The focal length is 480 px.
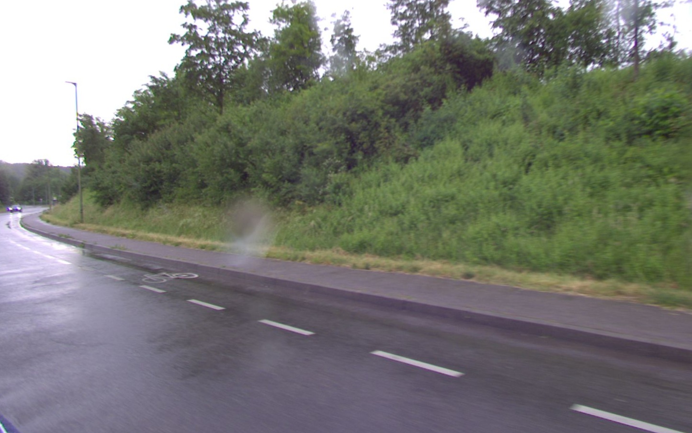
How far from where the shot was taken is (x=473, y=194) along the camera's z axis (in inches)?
419

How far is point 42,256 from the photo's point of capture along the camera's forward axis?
1496 centimetres

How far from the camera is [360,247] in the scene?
1101cm

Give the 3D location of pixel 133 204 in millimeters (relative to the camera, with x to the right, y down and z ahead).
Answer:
(-11346, -686, 26745)

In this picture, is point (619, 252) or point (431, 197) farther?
point (431, 197)

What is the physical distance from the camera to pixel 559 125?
39.4ft

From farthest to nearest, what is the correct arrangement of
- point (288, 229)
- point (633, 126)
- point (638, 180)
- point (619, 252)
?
1. point (288, 229)
2. point (633, 126)
3. point (638, 180)
4. point (619, 252)

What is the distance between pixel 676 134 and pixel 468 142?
5.49 metres

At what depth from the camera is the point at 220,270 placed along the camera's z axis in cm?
1018

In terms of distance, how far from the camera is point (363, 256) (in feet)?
34.8

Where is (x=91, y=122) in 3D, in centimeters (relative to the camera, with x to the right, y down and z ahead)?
(-2754, -1002, 5400)

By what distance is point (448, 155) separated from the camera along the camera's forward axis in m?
13.5

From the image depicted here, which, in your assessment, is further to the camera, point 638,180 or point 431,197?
point 431,197

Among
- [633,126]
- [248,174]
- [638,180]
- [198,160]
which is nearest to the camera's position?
[638,180]

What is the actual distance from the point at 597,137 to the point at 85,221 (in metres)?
28.5

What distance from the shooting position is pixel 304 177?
14.6m

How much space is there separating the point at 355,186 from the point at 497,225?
5.73 m

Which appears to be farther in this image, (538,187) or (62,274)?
(62,274)

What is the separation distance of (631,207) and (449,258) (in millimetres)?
3400

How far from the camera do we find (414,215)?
10.8m

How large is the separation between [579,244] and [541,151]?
3.98 metres

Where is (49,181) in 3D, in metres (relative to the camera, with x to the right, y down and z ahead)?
(-35.23, -4.12, 59.91)

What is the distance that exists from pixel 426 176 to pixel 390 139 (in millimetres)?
4556
